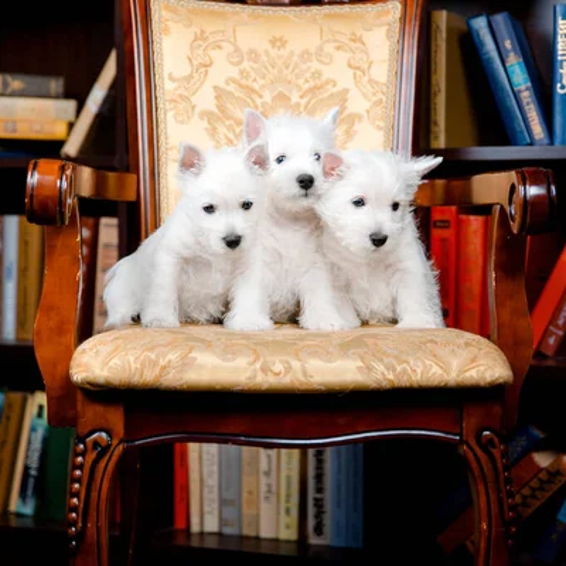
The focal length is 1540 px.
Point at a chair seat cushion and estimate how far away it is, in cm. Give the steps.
Location: (287, 358)
Edge pixels: (71, 362), (504, 358)
Apparent size = √((504 - 71)² + (362 - 358)²) = 433 px
Actual size ≈ 46.9 cm
Distance = focal length × actual size / apparent size = 1540 × 46.9 / 433 = 166.8 cm
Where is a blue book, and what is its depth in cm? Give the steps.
Location: (522, 75)
Edge pixels: (501, 12), (545, 145)
Apparent size = √((545 - 501)² + (145 - 12)²) = 140 px
Actual size ≈ 20.3 cm
Distance = focal length × actual size / apparent size = 1540 × 20.3 / 140 = 223.3 cm
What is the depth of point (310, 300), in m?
1.846
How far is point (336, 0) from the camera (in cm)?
214.4
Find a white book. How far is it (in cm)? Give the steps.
Location: (211, 487)
Edge pixels: (210, 443), (211, 531)
Apparent size = √((211 - 210)² + (531 - 443)²) = 88 px
Actual size ≈ 13.5 cm
Distance = focal length × actual size / apparent size = 1540 × 13.5 / 88 = 236.2 cm
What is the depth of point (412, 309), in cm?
185.3
